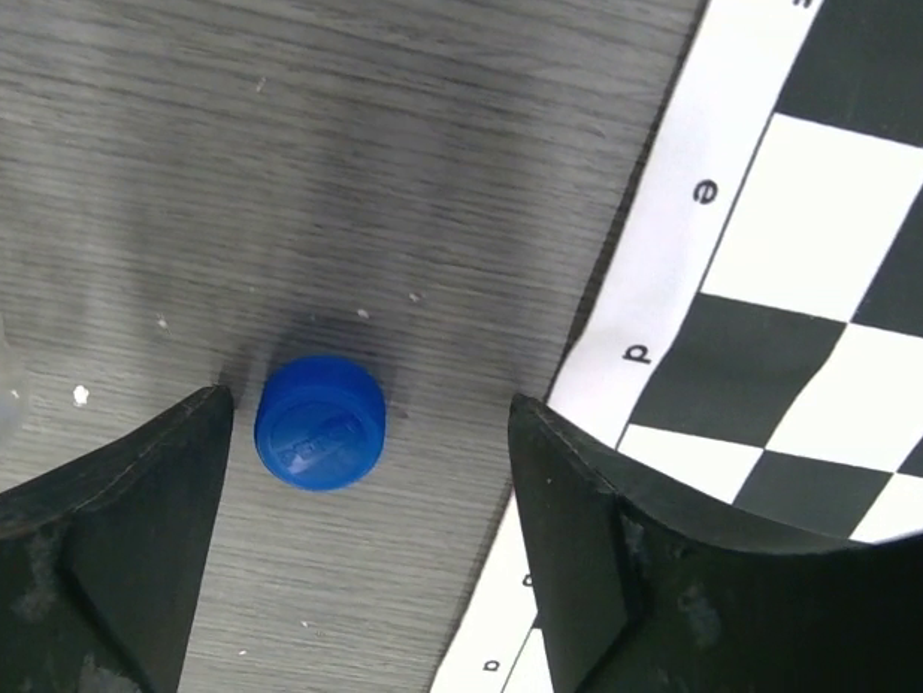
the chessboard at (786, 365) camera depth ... 149 millimetres
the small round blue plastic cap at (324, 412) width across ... 28 millimetres
